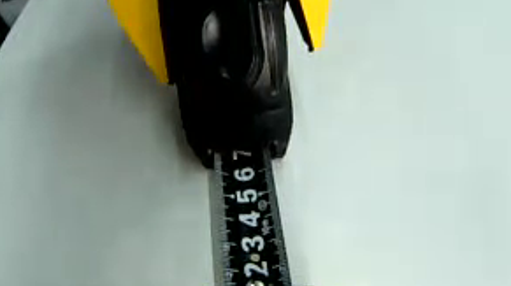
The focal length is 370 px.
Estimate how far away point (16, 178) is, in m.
0.170
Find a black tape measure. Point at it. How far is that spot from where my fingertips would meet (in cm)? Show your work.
Where the fingertips would meet: at (273, 279), depth: about 12.5 cm
Black tape measure: at (251, 248), depth: about 12.6 cm
Forward = object depth - fingertip depth = 12.6 - 12.5 = 0.1 cm
Right of the fingertips: about -0.8 cm
Down from the fingertips: about -1.2 cm
Straight-line distance = sqrt(forward^2 + right^2 + down^2) = sqrt(0.1^2 + (-0.8)^2 + (-1.2)^2) = 1.4 cm
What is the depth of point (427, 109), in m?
0.183
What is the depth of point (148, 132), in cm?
18.5
